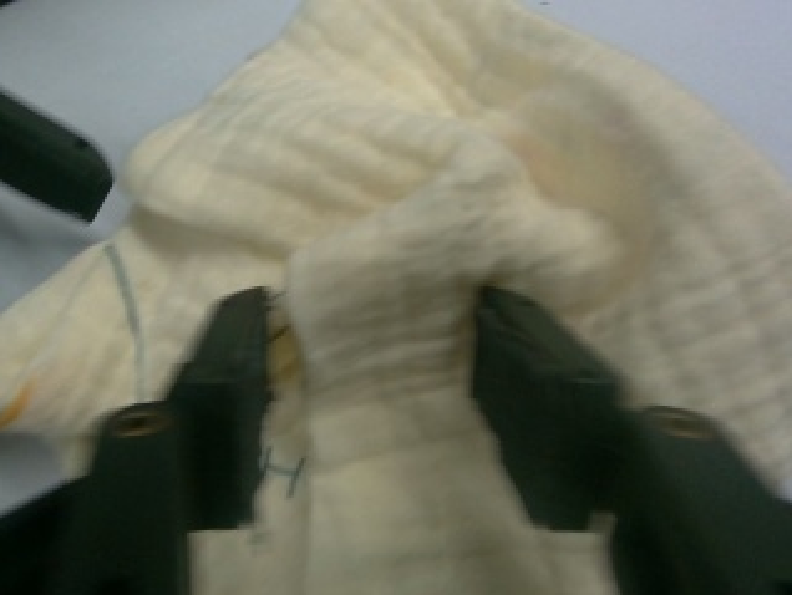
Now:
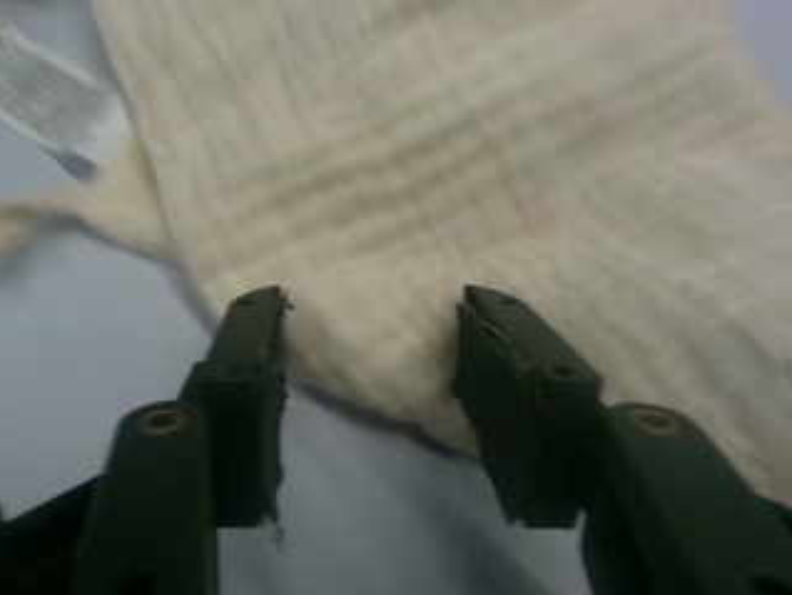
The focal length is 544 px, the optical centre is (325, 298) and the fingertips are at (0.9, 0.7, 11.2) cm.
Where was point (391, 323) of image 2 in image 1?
out of view
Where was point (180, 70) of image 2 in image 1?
[258, 525]
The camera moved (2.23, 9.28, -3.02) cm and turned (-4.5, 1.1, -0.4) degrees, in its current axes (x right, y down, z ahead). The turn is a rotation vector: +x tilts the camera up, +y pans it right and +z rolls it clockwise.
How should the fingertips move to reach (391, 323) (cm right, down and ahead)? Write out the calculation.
In image 1: out of view, so can't triangulate
Estimated depth ≈ 10.7 cm
Right of the camera = (x − centre x) × depth ÷ focal length = (391 − 325) × 10.7 ÷ 544 = 1.3 cm
Down from the camera = (y − centre y) × depth ÷ focal length = (323 − 298) × 10.7 ÷ 544 = 0.5 cm
From the fingertips = (right, down, depth) − fingertips = (1.3, 0.5, 10.7) − (0.9, 0.7, 11.2) = (0.4, -0.2, -0.5) cm
Between the fingers? yes
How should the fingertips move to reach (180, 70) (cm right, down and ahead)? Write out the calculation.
In image 1: (258, 525)
Lens distortion: small
Without the rotation = (258, 525) rotated by (4.5, -1.1, 0.4) degrees = (248, 476)
Disparity in y = 476 − 70 = 406 px
Pixels from centre = 476 − 298 = 178 px
Depth = (focal length × move down − pixels from centre × move ahead) ÷ disparity = (544 × 9.28 − 178 × (-3.02)) ÷ 406 = (5048.32 − (-537.56)) ÷ 406 = 5585.88 ÷ 406 = 13.8 cm
Right of the camera = (x − centre x) × depth ÷ focal length = (180 − 325) × 13.8 ÷ 544 = -3.7 cm
Down from the camera = (y − centre y) × depth ÷ focal length = (70 − 298) × 13.8 ÷ 544 = -5.8 cm
From the fingertips = (right, down, depth) − fingertips = (-3.7, -5.8, 13.8) − (0.9, 0.7, 11.2) = (-4.6, -6.5, 2.6) cm
Between the fingers? no
